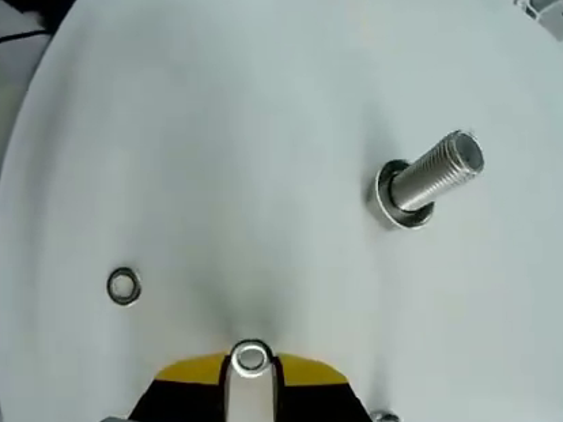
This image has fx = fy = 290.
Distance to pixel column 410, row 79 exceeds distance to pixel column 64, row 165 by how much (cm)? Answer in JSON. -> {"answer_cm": 4.8}
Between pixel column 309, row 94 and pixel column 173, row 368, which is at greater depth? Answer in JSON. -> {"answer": "pixel column 309, row 94"}
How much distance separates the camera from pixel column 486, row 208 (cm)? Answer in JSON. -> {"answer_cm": 16.1}
